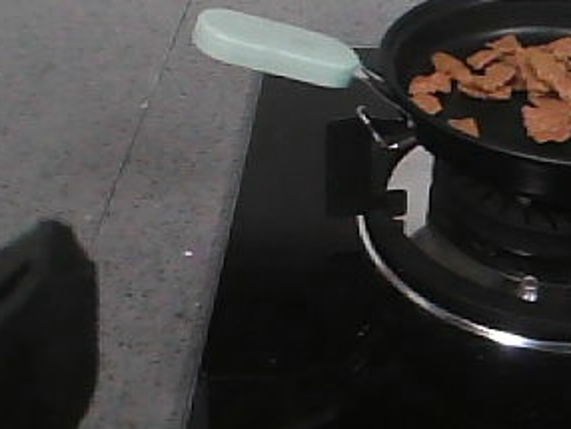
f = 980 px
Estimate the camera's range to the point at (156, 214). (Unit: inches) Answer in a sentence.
In this image, the depth of the point at (156, 214) is roughly 18.9 in.
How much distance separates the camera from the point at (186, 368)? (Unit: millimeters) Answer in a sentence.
Looking through the camera, the point at (186, 368) is about 399 mm away.
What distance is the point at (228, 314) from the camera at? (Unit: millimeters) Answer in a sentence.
Along the camera's viewing axis, the point at (228, 314) is 419 mm out.
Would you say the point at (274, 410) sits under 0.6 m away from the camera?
yes
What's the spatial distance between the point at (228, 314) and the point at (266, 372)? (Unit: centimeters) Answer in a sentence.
The 3D distance between the point at (228, 314) and the point at (266, 372) comes to 3.7 cm.
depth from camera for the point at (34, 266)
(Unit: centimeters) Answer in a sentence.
From where the picture was taken, the point at (34, 266) is about 10.0 cm away.
